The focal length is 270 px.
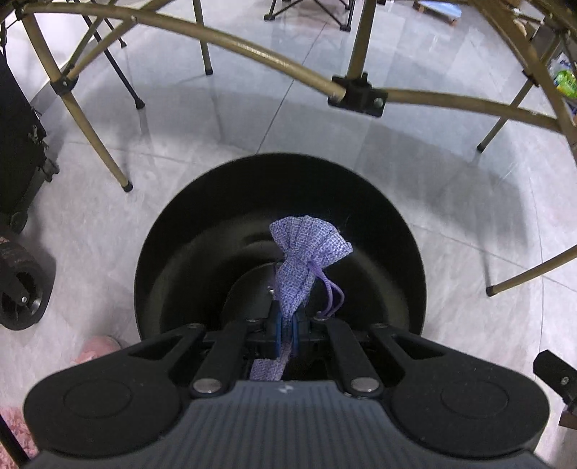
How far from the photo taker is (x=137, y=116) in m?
0.600

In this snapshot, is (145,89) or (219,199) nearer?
(219,199)

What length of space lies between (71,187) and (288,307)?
2.285 ft

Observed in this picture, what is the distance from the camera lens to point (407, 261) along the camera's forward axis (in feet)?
0.657

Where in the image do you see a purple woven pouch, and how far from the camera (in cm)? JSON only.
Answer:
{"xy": [306, 253], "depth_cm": 15.0}

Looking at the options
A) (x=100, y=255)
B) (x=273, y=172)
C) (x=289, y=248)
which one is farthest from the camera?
(x=100, y=255)

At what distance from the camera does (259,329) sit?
4.11 inches

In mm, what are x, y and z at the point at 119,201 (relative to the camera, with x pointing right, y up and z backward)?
(-369, 89, -506)

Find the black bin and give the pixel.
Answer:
[279,245]

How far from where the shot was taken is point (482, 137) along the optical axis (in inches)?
24.92

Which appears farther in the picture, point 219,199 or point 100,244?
point 100,244

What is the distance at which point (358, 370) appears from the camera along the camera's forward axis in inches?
2.58

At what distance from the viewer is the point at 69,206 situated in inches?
19.62

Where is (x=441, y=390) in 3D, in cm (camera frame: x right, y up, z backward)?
(3.8, -3.7, -5.1)

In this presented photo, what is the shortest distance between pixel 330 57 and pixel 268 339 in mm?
898

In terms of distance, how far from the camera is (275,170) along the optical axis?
9.14 inches

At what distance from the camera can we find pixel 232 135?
1.878 feet

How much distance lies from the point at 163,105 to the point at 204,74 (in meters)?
0.162

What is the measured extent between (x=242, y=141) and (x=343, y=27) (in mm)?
736
